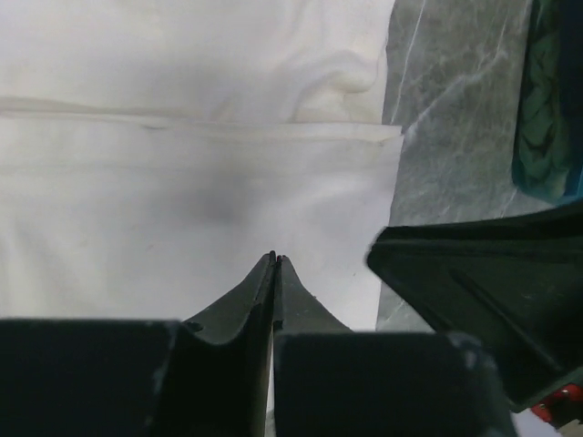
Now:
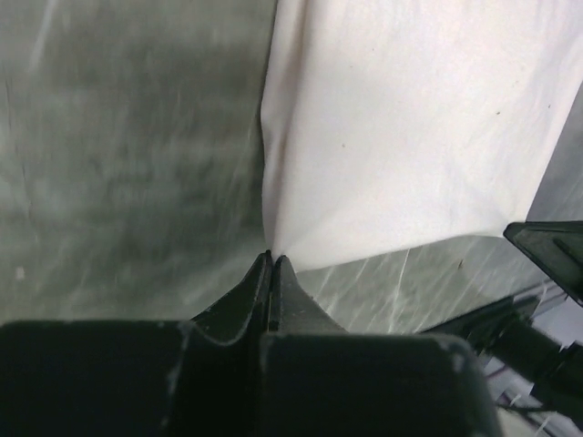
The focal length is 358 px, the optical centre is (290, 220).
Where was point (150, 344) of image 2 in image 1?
on the gripper
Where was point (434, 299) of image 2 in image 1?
out of view
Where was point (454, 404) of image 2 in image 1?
on the gripper
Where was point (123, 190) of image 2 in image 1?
out of view
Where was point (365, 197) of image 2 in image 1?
out of view
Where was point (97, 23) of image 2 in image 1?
out of view
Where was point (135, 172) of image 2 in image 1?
out of view
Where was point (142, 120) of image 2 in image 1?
out of view
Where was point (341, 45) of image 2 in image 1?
out of view
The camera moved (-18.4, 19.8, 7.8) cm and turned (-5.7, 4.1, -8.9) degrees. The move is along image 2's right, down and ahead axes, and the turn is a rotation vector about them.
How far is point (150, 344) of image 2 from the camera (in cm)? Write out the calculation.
Match in image 1: it moves with the camera, so can't triangulate
Depth by eye: about 3.2 cm
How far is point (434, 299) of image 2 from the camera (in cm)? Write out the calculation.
Match in image 1: out of view, so can't triangulate
Depth by eye: about 33.0 cm
